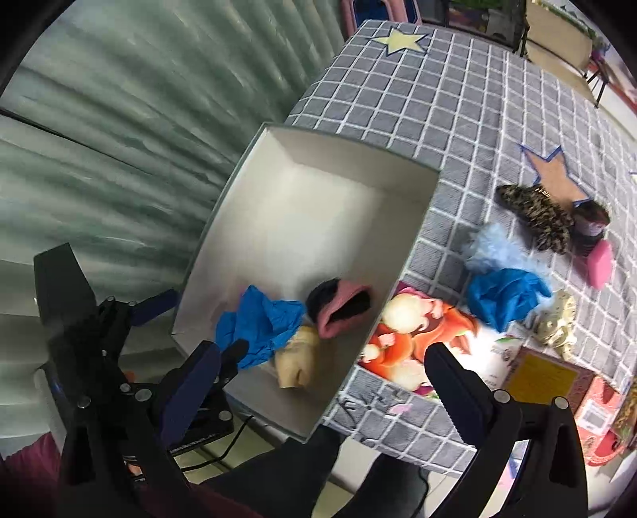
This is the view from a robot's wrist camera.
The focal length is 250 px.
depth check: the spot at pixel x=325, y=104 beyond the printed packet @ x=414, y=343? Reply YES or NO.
YES.
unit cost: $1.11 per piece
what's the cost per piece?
$1.11 per piece
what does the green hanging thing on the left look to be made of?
It looks like fabric, probably a curtain.
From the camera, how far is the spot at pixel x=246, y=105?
0.656 meters from the camera.
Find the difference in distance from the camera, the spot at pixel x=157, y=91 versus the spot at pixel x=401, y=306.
0.164 meters behind.
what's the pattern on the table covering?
It's grey with a grid of white lines.
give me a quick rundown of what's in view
A pale open box sits on a grey checked cloth with a few soft items inside it, including a bright blue one. More fabric bits, star shapes and colorful printed items are spread out to its right. Black gripper parts show at the lower edges, with someone's dark-clothed legs at the bottom and a green curtain on the left.
